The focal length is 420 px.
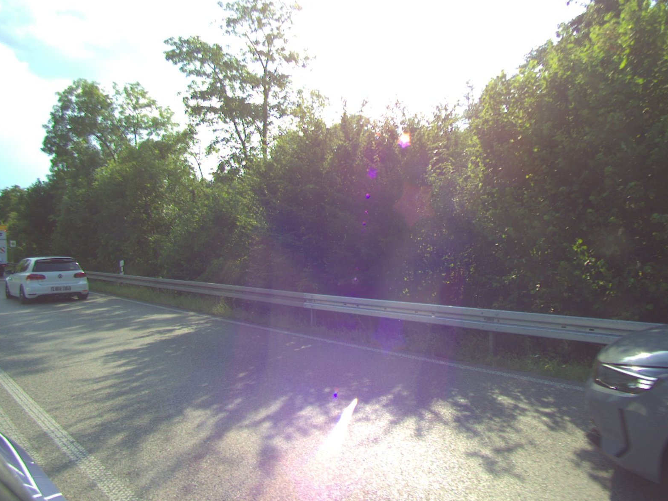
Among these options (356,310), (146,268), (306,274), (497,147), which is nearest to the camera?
(497,147)

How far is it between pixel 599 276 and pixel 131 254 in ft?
59.4

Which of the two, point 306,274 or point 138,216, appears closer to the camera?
point 306,274

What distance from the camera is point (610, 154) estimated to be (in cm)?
587

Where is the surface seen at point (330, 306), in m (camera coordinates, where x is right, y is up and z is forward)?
(-0.06, -1.08, 8.43)

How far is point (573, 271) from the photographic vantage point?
6.66m

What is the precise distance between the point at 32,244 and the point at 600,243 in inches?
1668

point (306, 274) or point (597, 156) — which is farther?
point (306, 274)

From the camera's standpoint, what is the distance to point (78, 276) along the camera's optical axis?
42.8 ft

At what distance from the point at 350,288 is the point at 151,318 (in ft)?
16.0

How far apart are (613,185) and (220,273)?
11.9m

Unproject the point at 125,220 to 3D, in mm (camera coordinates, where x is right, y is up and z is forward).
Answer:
(-9120, 1277, 19046)

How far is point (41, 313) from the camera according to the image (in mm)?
11462

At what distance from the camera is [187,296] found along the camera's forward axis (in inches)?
504

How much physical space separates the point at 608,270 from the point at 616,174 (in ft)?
4.44

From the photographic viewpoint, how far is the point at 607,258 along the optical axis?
20.1 feet

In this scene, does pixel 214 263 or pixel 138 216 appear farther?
pixel 138 216

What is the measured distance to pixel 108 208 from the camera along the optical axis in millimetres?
19871

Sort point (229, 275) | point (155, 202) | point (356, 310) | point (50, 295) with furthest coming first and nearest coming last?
point (155, 202)
point (229, 275)
point (50, 295)
point (356, 310)

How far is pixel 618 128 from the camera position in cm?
557

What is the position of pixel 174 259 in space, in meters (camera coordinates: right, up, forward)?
(-5.68, -0.31, 15.50)

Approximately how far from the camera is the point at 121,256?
2006 centimetres

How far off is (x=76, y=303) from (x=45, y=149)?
79.2 ft
